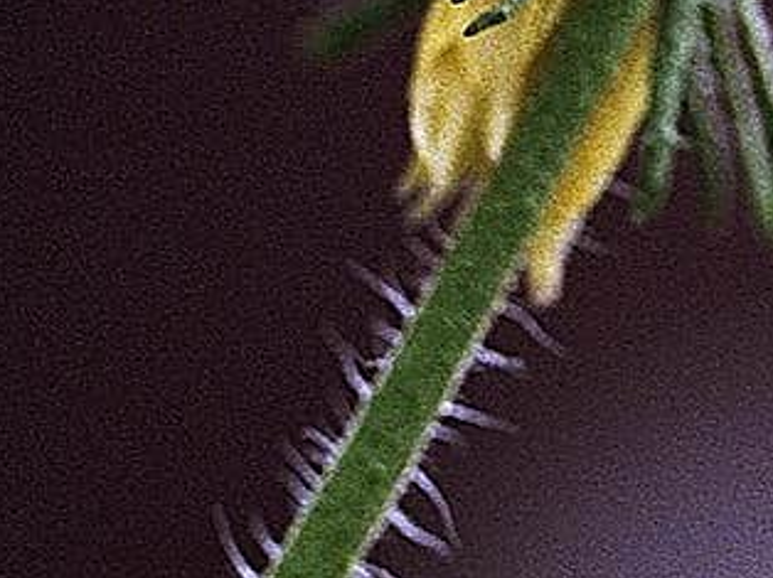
The distance from the camera to the yellow petal at (589, 166) is one hundred ninety-two millimetres.
